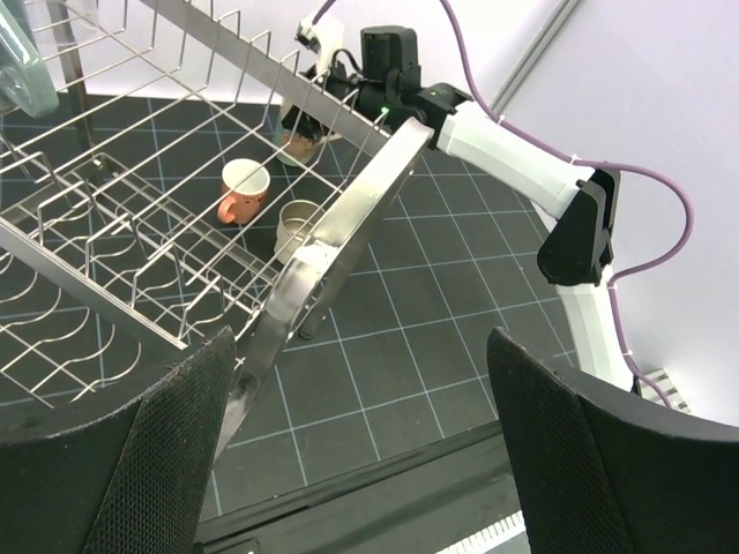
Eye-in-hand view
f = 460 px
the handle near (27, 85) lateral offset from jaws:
Left 0.20 metres.
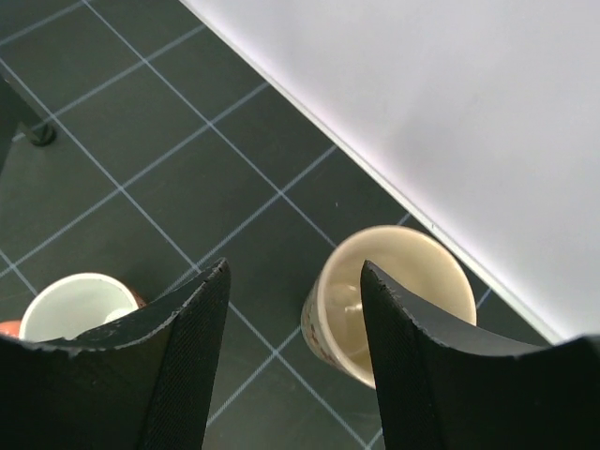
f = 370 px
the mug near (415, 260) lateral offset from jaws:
Right 0.07 metres.
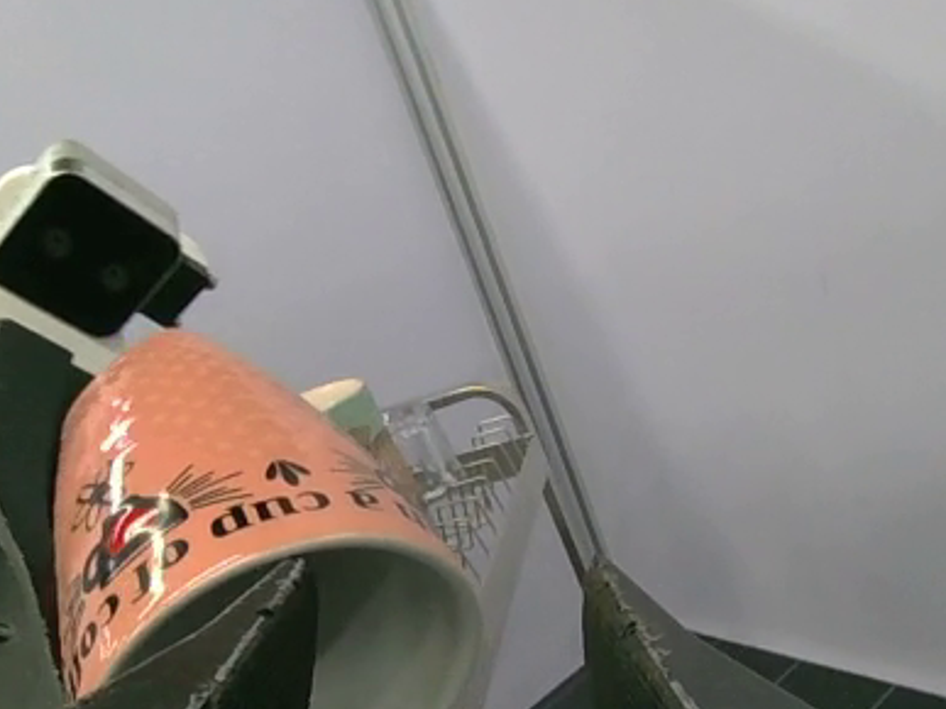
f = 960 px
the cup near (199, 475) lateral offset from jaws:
Left 0.04 metres.
